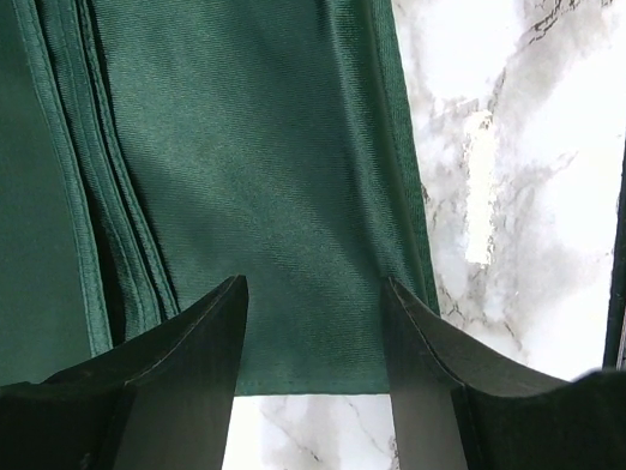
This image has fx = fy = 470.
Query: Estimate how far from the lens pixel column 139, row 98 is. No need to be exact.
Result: Around 154mm.
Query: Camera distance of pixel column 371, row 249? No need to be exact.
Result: The camera is 156mm from pixel column 371, row 249.
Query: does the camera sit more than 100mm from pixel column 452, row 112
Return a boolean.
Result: true
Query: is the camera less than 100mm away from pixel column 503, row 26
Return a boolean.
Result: false
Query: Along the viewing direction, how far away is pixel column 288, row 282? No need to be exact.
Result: Its depth is about 164mm.
